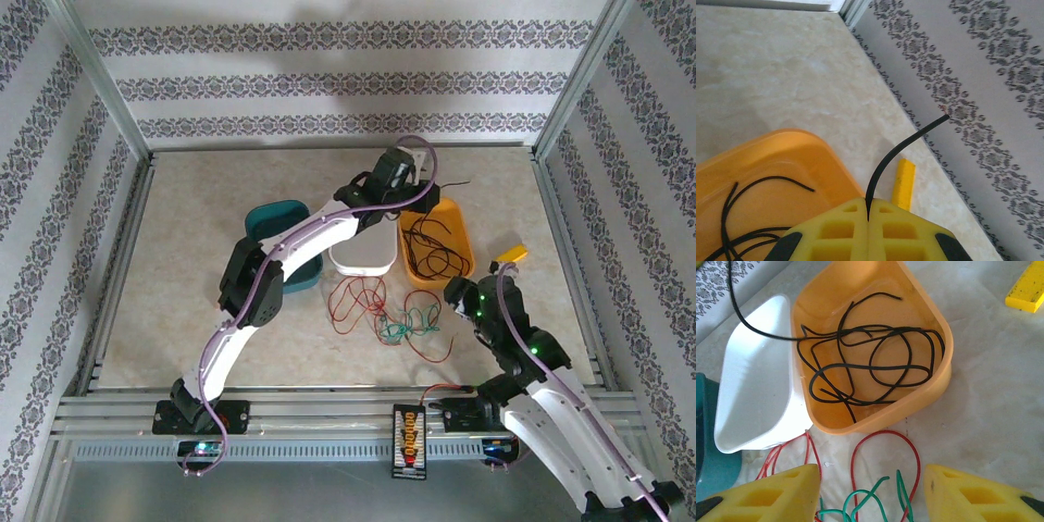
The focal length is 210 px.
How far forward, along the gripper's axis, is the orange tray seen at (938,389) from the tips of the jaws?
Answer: 10.7cm
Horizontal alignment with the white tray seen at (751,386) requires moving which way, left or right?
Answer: Left
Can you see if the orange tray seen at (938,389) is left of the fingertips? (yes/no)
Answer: No
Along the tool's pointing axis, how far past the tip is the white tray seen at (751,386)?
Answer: 29.2cm
